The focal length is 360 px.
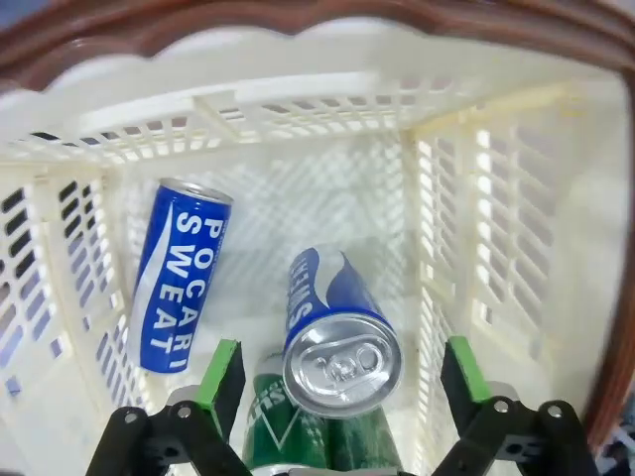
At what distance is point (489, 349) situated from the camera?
16.5 centimetres

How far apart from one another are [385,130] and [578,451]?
0.228 m

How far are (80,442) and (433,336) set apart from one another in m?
0.247

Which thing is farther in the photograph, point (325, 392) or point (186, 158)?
point (186, 158)

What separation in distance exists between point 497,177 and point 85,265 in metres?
0.244

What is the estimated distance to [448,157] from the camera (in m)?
0.195

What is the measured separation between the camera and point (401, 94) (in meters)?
0.132

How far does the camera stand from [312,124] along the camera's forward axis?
0.674 ft

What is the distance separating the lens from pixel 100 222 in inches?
9.01

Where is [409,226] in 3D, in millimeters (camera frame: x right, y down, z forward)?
(70, -13, 265)

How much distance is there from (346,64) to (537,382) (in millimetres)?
135

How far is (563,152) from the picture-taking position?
9.9 centimetres

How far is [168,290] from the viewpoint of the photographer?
212 millimetres

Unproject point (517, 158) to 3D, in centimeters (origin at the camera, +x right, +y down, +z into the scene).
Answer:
(8.2, -3.5, 12.9)

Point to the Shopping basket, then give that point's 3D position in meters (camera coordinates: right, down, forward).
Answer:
[516,297], at (0.088, 0.023, 0.140)

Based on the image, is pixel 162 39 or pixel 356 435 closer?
pixel 162 39

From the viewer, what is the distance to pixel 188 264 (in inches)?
8.39

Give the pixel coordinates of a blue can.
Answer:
(333,333)

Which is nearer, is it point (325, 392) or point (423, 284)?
point (325, 392)
